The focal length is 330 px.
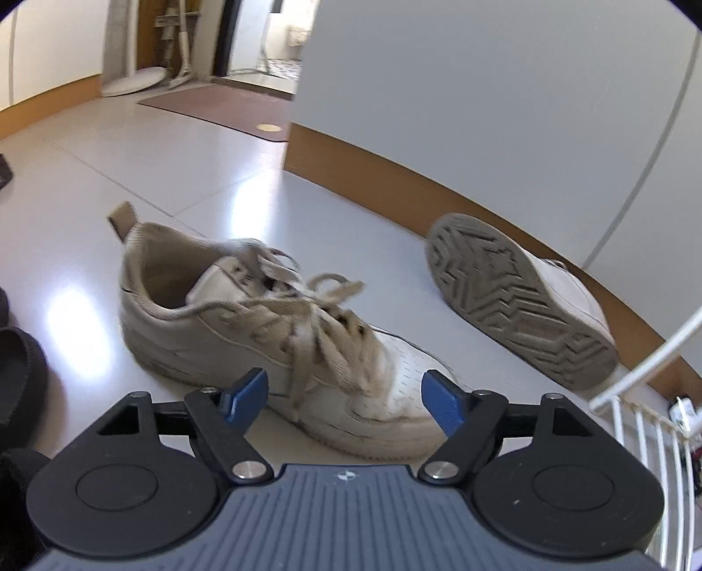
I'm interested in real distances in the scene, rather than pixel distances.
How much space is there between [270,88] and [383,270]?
0.91 metres

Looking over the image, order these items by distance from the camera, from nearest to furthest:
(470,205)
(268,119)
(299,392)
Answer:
(299,392) < (470,205) < (268,119)

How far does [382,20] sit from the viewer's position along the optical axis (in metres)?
0.30

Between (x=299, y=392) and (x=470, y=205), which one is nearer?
(x=299, y=392)

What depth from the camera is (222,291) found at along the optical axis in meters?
0.18

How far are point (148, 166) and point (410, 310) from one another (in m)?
0.48

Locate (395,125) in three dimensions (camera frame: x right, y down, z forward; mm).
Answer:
(62, -230, 387)

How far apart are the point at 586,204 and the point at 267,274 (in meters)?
0.39

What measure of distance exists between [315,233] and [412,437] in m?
0.28

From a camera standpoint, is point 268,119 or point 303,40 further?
point 303,40

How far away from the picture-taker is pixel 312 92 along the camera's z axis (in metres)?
0.41

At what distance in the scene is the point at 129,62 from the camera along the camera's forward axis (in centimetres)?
75.0

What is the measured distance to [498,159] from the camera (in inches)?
13.81

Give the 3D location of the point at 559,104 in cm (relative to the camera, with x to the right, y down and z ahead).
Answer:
(24.7, -22.7, 27.1)

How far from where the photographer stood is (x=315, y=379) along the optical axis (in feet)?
0.61

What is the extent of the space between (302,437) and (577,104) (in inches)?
17.71

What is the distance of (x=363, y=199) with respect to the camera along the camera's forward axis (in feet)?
1.59

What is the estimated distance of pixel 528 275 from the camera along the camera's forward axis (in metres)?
0.31

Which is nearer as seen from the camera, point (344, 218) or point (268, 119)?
point (344, 218)

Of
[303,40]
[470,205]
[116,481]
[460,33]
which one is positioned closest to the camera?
[116,481]

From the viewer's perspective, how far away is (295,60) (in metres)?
2.08

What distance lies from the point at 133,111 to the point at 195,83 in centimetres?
41.2

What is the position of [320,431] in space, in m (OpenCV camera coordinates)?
(-0.020, 0.094, 0.217)
